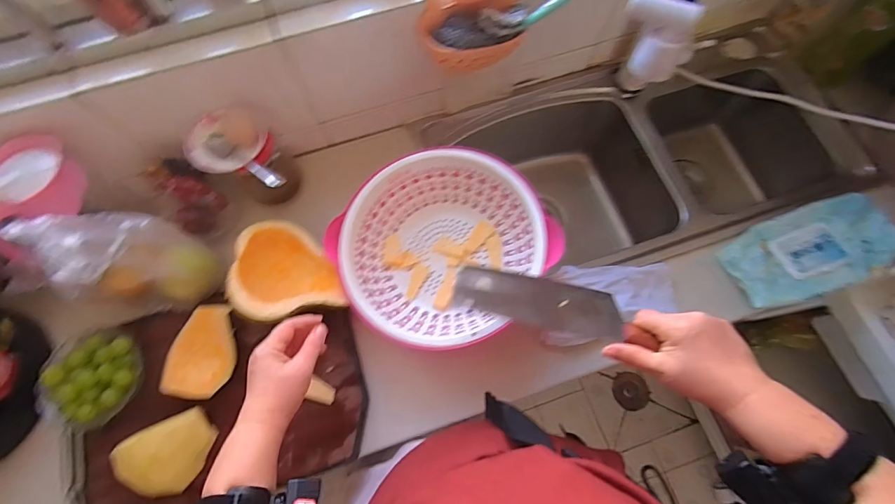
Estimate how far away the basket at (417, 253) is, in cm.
60.2
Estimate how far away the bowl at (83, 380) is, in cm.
57.6
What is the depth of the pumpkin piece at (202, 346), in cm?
57.8
